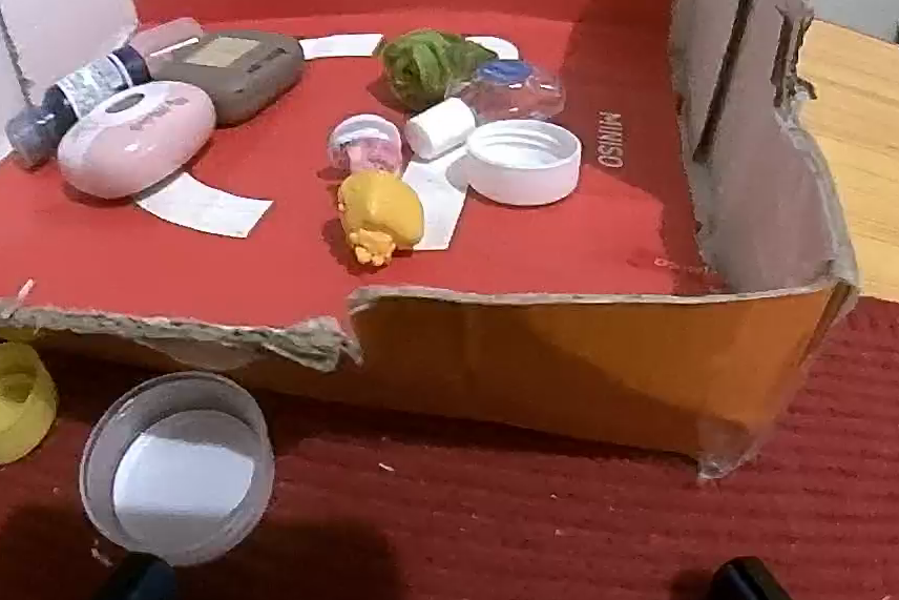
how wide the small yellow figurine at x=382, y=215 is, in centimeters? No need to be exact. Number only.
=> 2
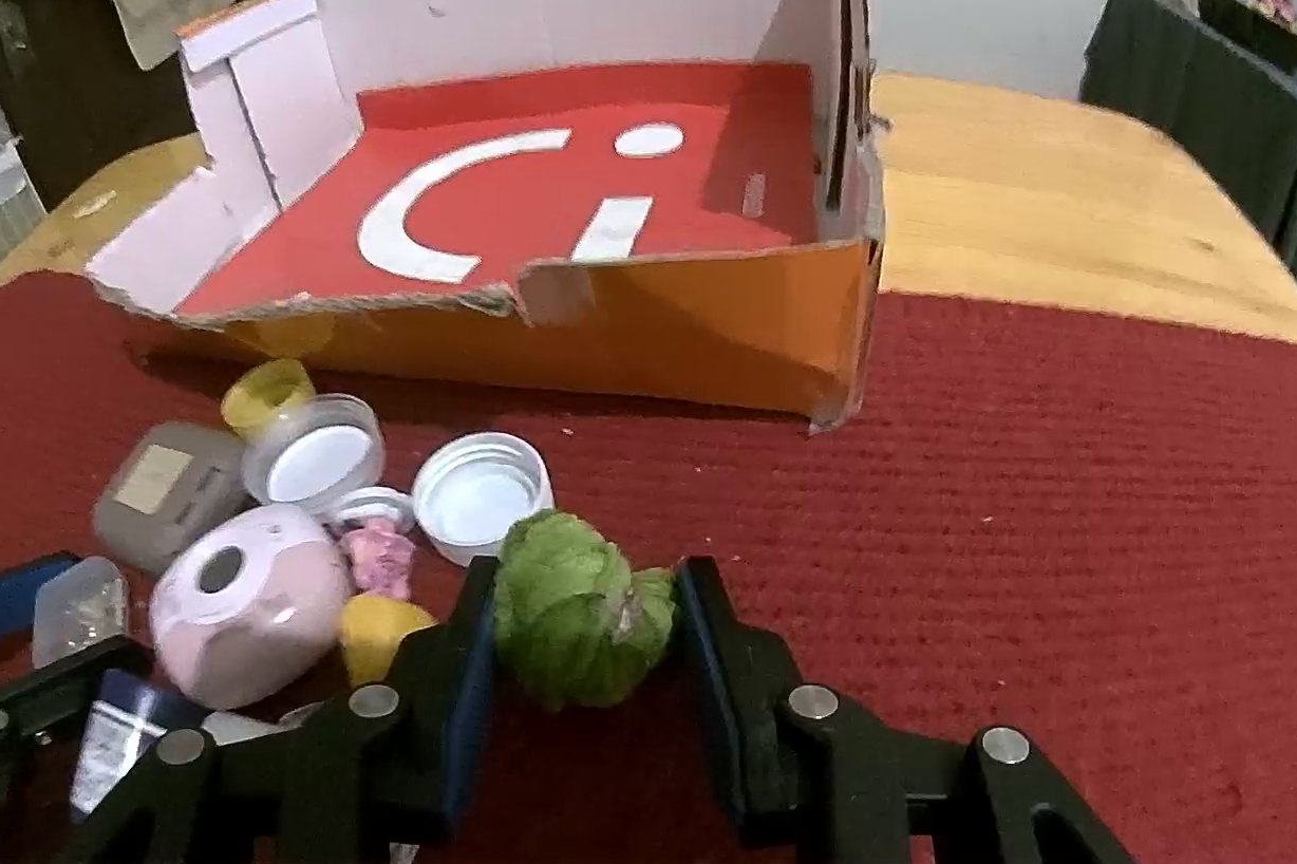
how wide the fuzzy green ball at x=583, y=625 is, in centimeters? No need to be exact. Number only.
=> 3
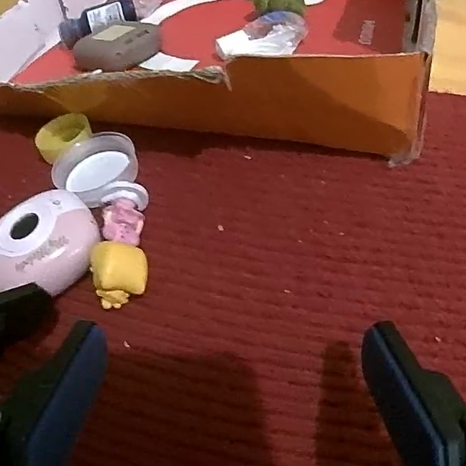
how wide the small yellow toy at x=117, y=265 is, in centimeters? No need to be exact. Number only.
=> 2
